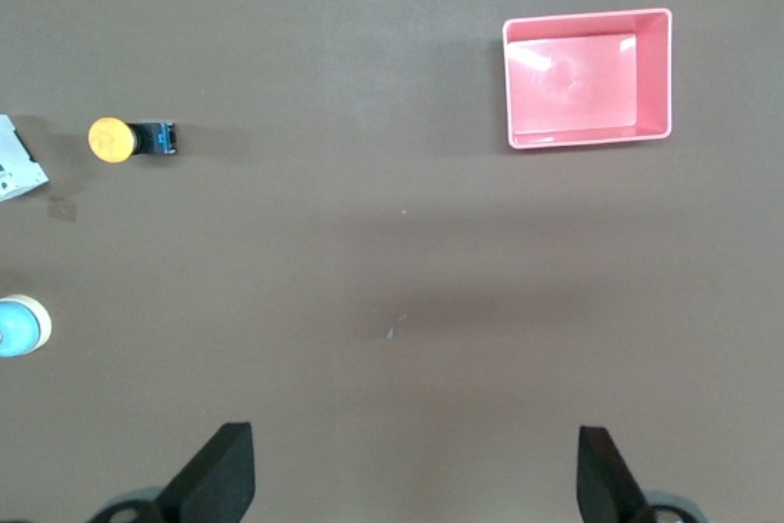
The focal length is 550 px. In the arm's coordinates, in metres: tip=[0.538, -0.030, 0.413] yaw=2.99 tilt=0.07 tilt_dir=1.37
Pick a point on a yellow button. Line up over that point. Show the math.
Yellow button: pixel (113, 140)
Where the gripper would land: (444, 222)
Gap right in the picture ≈ -0.283 m
Gap up in the picture ≈ 0.087 m
Picture right, in the arm's axes = (cos(yaw), sin(yaw)) = (cos(2.99), sin(2.99)) = (-0.989, 0.151)
Picture up, in the arm's axes = (-sin(yaw), cos(yaw)) = (-0.151, -0.989)
Move = gap right · picture right + gap up · picture up = -0.283 · (-0.989, 0.151) + 0.087 · (-0.151, -0.989) = (0.267, -0.129) m
Goal = tip + move = (0.538, -0.030) + (0.267, -0.129) = (0.805, -0.159) m
Distance to move = √(0.267² + (-0.129)²) = 0.297 m
Lined up to begin with (within 0.02 m)? 0.297 ≥ 0.02, so no
